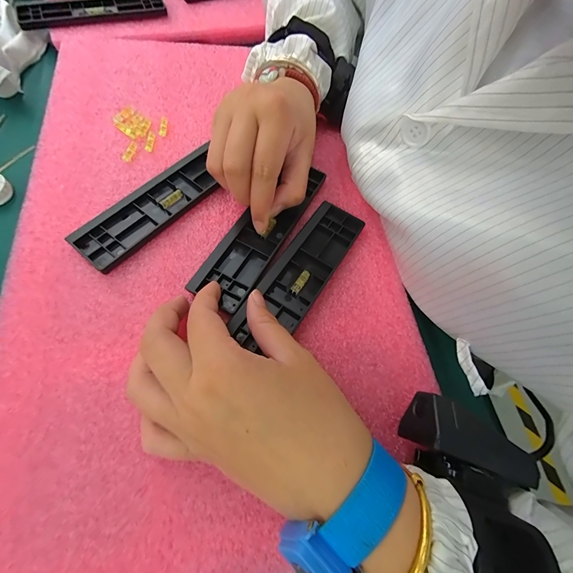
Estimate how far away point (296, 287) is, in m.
0.223
